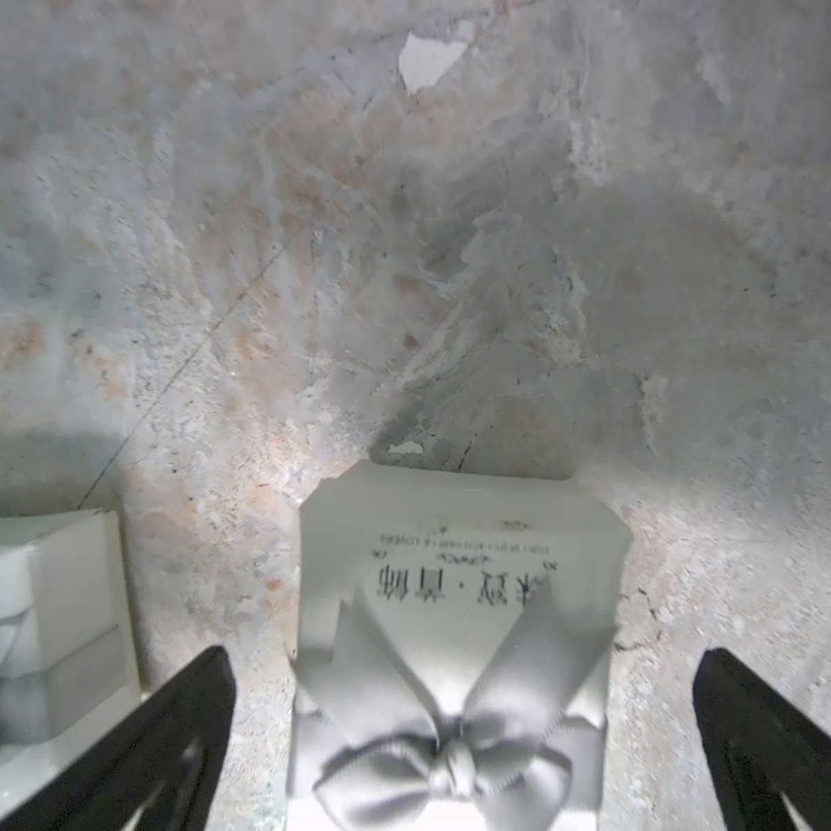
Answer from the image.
lateral delta fingertips to the grey ribbon bow seen at (495, 757)
Give it in centimetres. Number only. Count right as positive.
+0.7

Could you estimate how far the grey ribbon bow seen at (495, 757) is from the camera (centimetres)? Number only.
10.1

